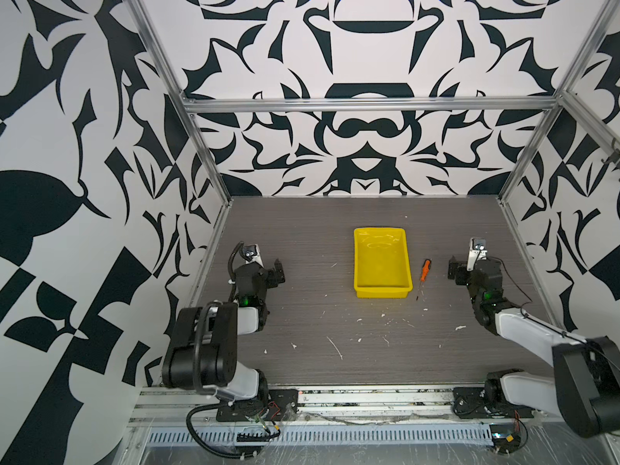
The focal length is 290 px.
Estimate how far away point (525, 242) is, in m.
1.143
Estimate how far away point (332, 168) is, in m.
1.176
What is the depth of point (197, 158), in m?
1.084
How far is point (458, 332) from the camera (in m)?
0.881
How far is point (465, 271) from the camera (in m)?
0.818
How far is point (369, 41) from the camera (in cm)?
82.8
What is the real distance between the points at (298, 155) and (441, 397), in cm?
92.0
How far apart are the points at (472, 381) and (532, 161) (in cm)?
81.3
